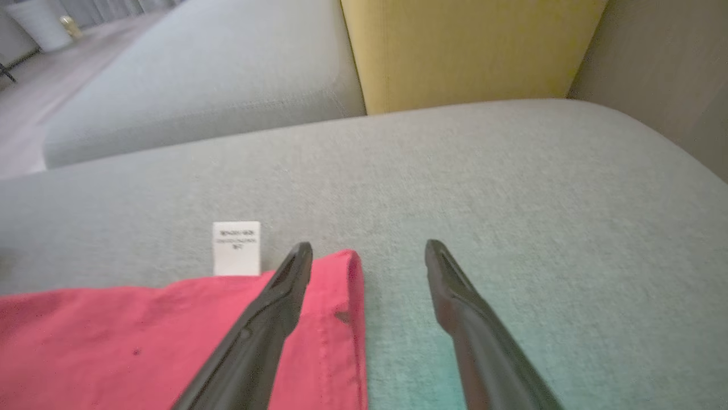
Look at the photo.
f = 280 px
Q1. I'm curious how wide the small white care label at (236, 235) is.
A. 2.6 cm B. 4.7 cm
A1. A

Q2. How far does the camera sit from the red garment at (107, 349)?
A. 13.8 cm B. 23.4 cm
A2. A

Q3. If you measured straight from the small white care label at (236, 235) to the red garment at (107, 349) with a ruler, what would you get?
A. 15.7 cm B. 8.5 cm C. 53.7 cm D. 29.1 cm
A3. B

